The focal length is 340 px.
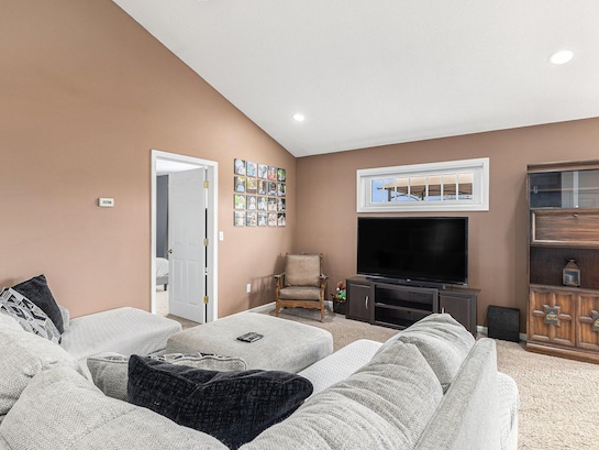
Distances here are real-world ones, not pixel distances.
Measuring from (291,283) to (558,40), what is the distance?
152 inches

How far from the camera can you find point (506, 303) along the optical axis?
4109 millimetres

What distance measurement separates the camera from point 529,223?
3654 millimetres

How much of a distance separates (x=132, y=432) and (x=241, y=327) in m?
2.00

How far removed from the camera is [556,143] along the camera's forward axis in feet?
12.6

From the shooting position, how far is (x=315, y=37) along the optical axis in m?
3.23

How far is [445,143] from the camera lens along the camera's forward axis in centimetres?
447

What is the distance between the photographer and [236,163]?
15.0 ft

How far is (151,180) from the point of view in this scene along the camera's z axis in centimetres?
355

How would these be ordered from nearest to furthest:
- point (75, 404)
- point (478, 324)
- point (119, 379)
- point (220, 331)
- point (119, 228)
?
1. point (75, 404)
2. point (119, 379)
3. point (220, 331)
4. point (119, 228)
5. point (478, 324)

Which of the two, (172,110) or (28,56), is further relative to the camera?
(172,110)

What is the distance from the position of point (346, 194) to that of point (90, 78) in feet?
11.6

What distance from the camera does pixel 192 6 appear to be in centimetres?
310

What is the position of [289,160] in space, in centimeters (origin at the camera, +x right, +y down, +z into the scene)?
(-17, -107, 560)

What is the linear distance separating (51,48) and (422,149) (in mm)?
4214

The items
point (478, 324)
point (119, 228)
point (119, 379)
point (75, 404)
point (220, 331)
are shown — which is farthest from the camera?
point (478, 324)

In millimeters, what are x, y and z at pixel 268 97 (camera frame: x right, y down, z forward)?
(-392, -1592, 4216)

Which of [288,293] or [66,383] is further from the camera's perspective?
[288,293]

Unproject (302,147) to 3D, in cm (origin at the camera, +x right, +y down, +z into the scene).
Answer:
(4, -121, 536)

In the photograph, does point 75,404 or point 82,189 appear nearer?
point 75,404

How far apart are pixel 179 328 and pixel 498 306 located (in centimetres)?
356

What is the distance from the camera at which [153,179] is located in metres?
3.58

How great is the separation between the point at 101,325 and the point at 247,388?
2381 millimetres
